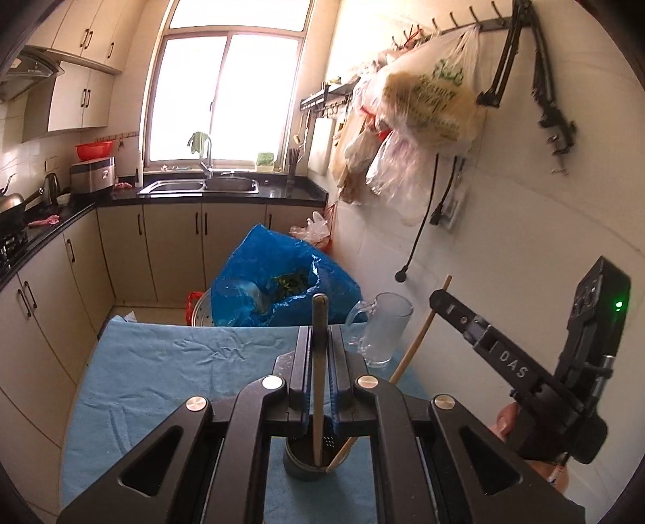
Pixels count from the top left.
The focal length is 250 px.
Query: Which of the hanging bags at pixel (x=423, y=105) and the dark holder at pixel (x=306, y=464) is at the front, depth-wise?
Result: The dark holder
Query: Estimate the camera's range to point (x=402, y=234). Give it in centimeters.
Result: 73.1 centimeters
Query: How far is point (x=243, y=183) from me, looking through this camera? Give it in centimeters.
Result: 134.0 centimeters
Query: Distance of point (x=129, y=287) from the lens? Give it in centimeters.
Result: 129.8 centimeters
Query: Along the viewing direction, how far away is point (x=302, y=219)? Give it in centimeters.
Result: 140.8 centimeters
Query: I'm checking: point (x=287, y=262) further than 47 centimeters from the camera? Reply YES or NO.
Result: YES
